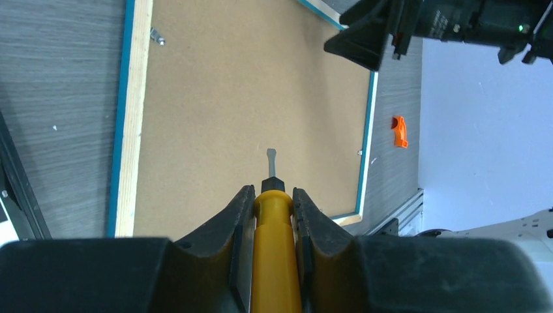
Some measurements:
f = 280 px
Depth-wise, which is further back, the point at (344, 115) or the point at (136, 49)?
Answer:
point at (344, 115)
Depth-wise, which is further back, the point at (353, 26) or the point at (520, 144)?
Answer:
point at (520, 144)
Depth-wise, which is further back, the point at (315, 128) or the point at (201, 148)?
Answer:
point at (315, 128)
Let me know the depth of the point at (156, 147). Measure in cm.
Answer:
26.0
I'd like to know the distance between the point at (315, 128) and the point at (344, 115). Measure in cm.
Answer:
8.9
